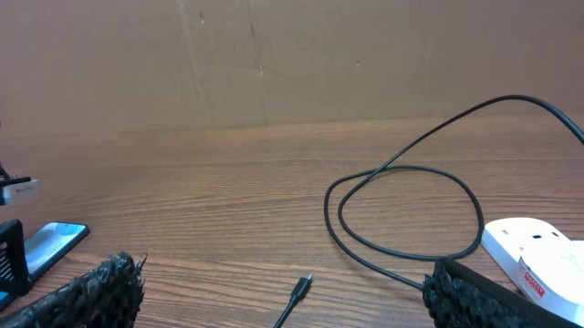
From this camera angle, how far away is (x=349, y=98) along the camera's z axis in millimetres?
598

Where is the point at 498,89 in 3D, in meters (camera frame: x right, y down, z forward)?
(0.387, -0.135, 0.542)

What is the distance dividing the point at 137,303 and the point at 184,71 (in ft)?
2.011

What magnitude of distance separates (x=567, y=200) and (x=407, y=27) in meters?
0.354

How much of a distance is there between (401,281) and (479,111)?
1.450 ft

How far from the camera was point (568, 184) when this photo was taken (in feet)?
1.220

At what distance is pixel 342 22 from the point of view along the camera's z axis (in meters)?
0.534

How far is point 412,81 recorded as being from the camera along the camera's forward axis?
56.0 cm

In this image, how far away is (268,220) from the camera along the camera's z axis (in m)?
0.381

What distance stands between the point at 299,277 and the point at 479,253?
0.604 ft

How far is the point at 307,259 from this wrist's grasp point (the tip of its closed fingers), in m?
0.235

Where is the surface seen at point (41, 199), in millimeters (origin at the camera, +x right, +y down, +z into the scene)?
(-419, 63, 495)

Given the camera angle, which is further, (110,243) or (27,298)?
(110,243)

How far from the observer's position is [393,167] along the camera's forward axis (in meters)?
0.449

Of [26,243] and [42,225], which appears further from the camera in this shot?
[42,225]

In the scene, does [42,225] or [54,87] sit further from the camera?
[54,87]

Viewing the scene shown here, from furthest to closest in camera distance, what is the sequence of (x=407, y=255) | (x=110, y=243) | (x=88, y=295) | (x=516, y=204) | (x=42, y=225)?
(x=42, y=225), (x=110, y=243), (x=516, y=204), (x=407, y=255), (x=88, y=295)

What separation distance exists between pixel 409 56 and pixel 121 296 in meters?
0.580

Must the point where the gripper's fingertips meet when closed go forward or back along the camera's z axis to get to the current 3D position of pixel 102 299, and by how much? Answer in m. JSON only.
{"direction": "back", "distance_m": 0.020}

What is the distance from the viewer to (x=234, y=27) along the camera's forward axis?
57.0 centimetres

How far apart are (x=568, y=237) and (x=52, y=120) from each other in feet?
3.341

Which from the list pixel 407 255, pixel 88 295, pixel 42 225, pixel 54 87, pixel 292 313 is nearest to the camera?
pixel 88 295

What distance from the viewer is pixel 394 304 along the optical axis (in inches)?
10.30

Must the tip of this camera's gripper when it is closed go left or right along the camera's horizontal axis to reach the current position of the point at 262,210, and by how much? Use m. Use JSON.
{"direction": "left", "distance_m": 0.036}

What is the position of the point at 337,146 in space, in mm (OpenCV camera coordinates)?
(85, -30, 529)

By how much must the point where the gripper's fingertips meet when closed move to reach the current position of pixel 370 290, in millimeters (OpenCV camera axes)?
(77, 85, 182)

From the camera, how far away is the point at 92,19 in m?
0.608
